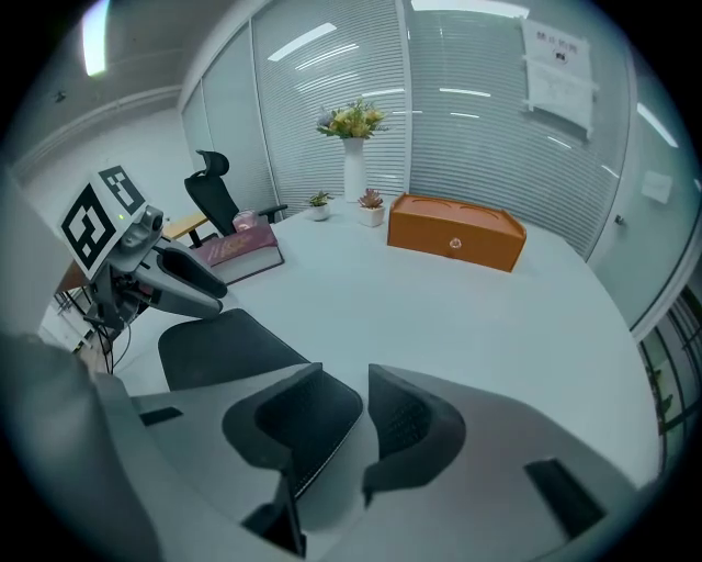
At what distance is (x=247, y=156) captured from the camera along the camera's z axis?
1.14m

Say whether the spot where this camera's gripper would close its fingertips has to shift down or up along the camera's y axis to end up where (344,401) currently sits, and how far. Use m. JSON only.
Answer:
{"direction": "down", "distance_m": 0.047}

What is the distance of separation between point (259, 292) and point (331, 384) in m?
0.18

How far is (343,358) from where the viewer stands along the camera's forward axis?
0.15 m

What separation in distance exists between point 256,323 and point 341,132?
61.2 centimetres

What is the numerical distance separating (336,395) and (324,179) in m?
1.17

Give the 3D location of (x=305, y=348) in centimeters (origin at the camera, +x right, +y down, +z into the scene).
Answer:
(-4.6, 6.8, 16.6)

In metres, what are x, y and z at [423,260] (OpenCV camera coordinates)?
(0.131, -0.041, 0.273)

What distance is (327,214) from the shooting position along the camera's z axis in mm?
459

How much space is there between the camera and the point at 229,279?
0.845ft

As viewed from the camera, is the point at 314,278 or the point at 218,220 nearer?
the point at 314,278

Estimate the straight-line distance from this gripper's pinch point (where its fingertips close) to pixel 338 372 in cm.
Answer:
4.9

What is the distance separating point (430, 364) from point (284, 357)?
0.479 ft

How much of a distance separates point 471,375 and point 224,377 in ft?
0.81

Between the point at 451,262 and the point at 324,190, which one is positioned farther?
the point at 324,190

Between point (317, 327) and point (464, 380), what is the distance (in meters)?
0.16

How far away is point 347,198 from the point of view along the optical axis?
1.994 ft

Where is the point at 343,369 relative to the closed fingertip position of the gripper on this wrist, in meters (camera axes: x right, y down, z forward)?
(0.002, 0.028, 0.040)

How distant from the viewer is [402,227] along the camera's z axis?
0.941ft

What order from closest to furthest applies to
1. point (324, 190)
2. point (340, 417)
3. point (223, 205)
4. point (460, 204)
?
point (340, 417) < point (460, 204) < point (223, 205) < point (324, 190)

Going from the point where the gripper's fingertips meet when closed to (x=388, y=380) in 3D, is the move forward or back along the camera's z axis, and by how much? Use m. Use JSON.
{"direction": "back", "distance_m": 0.029}

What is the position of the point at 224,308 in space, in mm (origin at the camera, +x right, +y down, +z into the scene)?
(-189, 38, 216)

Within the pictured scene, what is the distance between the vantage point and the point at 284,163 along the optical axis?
3.388 ft

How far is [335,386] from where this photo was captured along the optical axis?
0.13m

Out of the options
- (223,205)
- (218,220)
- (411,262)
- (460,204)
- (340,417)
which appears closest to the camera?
(340,417)

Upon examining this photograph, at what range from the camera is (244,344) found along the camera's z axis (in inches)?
6.60
